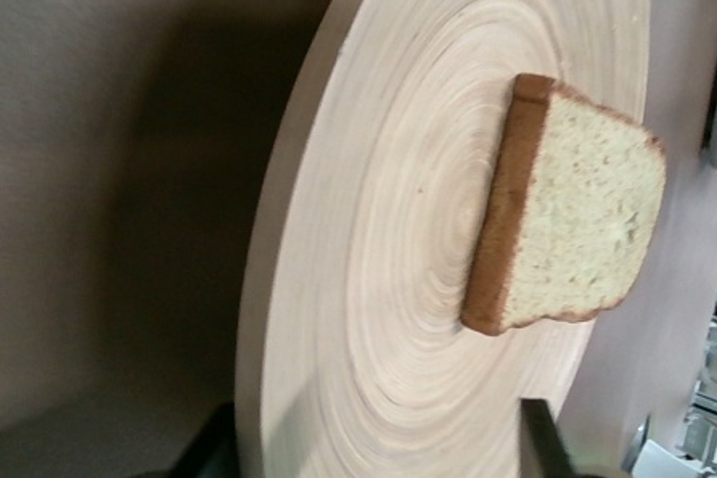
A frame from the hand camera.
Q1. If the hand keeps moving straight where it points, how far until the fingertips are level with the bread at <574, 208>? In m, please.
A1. 0.147 m

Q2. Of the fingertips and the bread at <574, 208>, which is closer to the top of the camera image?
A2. the bread at <574, 208>

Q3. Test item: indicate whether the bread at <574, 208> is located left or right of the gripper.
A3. right

